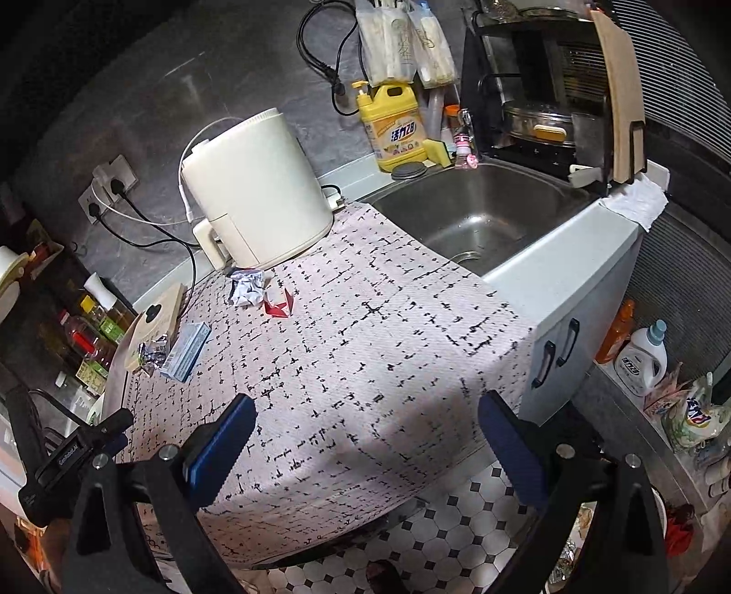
Identify the one closer to the camera: the spot at pixel (x=340, y=520) or the yellow detergent bottle at pixel (x=395, y=126).

The spot at pixel (x=340, y=520).

distance from camera to the steel sink at pixel (x=484, y=215)?

0.605 m.

The spot at pixel (x=315, y=225) — depth?

0.464 m.

